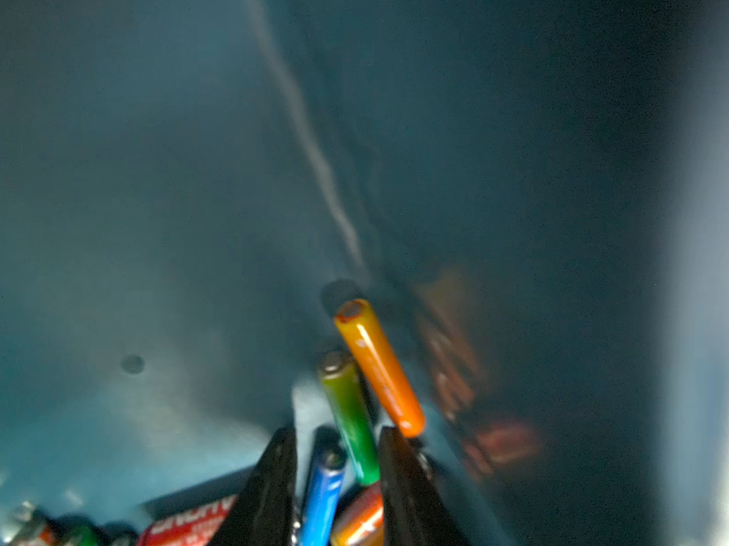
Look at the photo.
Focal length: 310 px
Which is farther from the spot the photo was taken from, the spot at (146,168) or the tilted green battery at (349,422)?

the tilted green battery at (349,422)

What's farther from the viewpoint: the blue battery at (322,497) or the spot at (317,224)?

the blue battery at (322,497)

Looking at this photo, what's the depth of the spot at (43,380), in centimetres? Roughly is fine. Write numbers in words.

seven centimetres

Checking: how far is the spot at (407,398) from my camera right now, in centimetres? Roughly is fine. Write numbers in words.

nine centimetres

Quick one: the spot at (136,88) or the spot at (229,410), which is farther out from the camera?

the spot at (229,410)

